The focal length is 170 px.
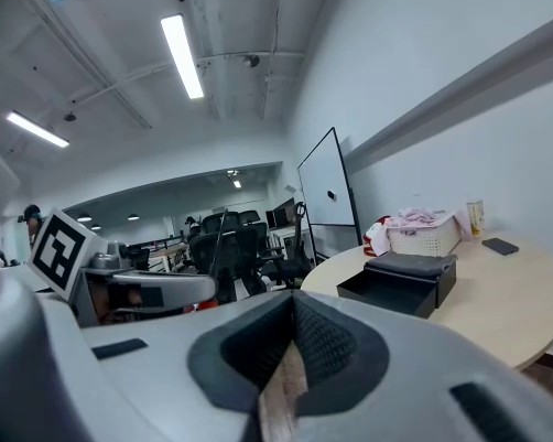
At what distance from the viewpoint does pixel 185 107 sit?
2611 mm

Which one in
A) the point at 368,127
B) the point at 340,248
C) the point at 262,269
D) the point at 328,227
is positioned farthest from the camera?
the point at 328,227

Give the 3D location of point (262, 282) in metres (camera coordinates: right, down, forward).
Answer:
(-0.118, 0.512, 1.347)

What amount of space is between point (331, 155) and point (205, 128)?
277.0 centimetres

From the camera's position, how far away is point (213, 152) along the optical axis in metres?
2.967

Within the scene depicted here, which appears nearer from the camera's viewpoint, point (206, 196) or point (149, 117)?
point (149, 117)

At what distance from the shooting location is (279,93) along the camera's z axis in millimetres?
2347

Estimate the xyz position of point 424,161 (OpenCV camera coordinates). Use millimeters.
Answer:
(917, -362, 766)

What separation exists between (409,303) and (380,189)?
116.8cm

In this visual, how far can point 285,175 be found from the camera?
314.1 centimetres

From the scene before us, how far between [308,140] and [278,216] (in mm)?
2442

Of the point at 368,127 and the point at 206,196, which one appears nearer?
the point at 368,127

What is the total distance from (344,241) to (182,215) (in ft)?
13.855

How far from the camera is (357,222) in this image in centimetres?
125.3

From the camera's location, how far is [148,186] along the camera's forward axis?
9.560ft

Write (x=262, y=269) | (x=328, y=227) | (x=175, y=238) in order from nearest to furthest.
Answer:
(x=262, y=269) < (x=328, y=227) < (x=175, y=238)

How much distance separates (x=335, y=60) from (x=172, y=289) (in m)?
1.911

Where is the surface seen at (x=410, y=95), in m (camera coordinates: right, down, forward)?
(0.731, -0.693, 0.603)

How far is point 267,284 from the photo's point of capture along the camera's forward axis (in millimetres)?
1393

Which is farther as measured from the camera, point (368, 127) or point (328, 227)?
point (328, 227)

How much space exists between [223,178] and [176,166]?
1732 millimetres

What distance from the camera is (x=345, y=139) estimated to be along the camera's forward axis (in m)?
1.354

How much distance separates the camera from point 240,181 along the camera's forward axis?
181.81 inches
